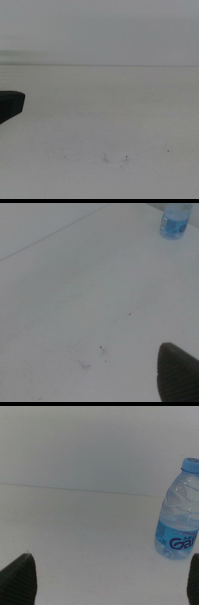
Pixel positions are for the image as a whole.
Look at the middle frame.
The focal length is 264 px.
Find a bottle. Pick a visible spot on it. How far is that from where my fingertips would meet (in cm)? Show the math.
Where the fingertips would meet: pixel (79, 361), depth ≈ 11.9 cm
Bottle: pixel (175, 218), depth ≈ 64.5 cm
Forward = object depth - fingertip depth = 64.5 - 11.9 = 52.6 cm
Right of the fingertips ≈ 24.9 cm
Down from the fingertips ≈ -22.3 cm
Straight-line distance = √(forward² + right² + down²) = √(52.6² + 24.9² + (-22.3)²) = 62.3 cm
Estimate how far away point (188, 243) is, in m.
0.68
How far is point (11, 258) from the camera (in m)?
0.69
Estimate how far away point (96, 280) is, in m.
0.62
